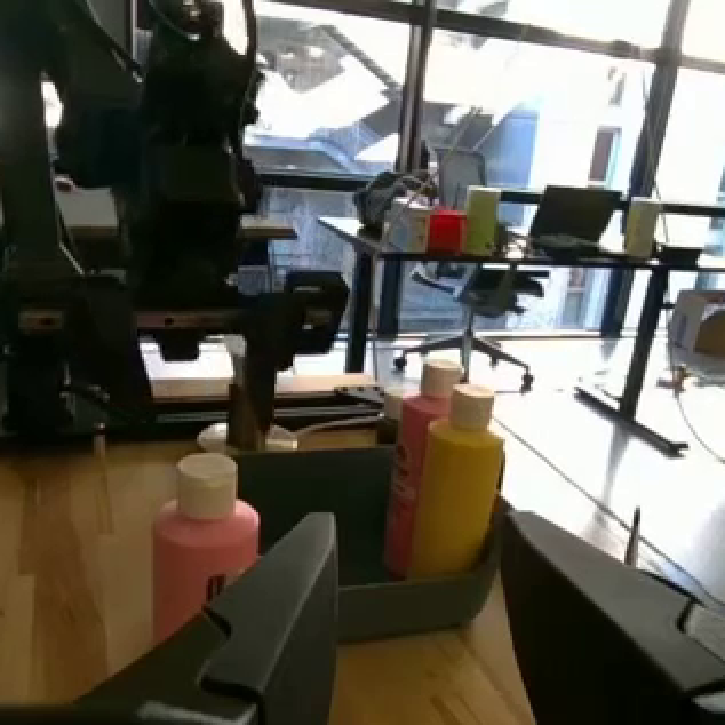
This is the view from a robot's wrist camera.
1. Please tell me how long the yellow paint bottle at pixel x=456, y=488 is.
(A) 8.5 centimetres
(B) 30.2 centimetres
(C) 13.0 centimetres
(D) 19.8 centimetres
C
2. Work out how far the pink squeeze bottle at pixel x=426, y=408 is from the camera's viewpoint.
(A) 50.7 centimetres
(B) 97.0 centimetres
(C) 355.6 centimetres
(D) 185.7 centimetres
A
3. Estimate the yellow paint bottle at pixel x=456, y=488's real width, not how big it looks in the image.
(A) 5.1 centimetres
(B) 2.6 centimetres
A
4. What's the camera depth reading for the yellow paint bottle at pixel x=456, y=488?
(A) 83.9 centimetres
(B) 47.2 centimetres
B
